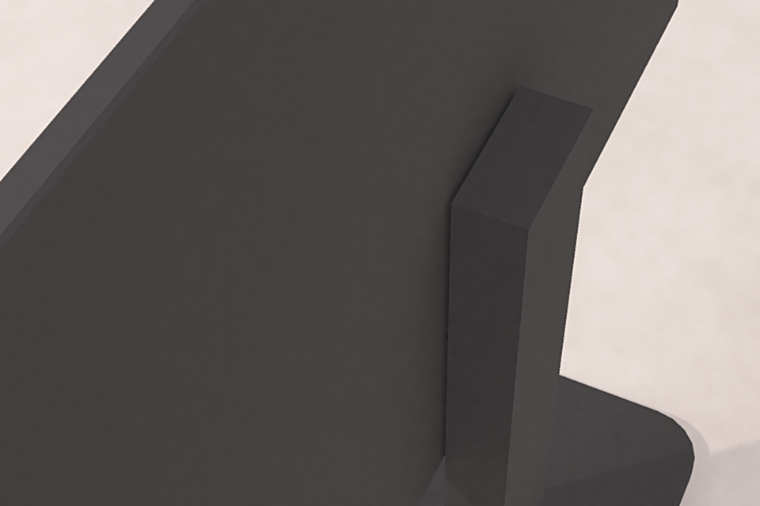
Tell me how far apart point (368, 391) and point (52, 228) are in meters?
0.21

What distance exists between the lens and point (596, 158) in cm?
64.8

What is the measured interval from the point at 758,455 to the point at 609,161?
0.20 metres

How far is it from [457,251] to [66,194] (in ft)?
0.78

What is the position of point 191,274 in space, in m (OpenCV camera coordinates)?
(-0.037, 0.004, 0.284)

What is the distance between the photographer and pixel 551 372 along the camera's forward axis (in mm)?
558

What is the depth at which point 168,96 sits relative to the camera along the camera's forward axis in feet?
0.82

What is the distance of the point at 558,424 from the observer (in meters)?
0.71

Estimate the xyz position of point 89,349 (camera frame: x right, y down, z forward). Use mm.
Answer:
(-51, 17, 254)

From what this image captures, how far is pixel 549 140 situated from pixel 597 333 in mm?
312

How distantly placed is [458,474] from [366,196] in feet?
0.71

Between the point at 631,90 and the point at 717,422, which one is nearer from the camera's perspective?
the point at 631,90

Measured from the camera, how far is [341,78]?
324 millimetres

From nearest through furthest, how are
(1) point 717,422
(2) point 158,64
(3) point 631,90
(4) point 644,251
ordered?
1. (2) point 158,64
2. (3) point 631,90
3. (1) point 717,422
4. (4) point 644,251

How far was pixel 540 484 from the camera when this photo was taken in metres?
0.63

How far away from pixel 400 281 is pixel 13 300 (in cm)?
20.7

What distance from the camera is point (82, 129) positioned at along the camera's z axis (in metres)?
0.23

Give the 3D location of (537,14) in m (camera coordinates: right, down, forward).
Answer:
(0.050, -0.076, 0.466)

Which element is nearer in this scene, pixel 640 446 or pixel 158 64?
pixel 158 64

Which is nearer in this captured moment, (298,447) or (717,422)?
(298,447)

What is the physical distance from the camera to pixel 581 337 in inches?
29.54

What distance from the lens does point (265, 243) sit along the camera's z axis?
0.32m

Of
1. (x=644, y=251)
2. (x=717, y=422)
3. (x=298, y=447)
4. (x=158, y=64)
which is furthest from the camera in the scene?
(x=644, y=251)
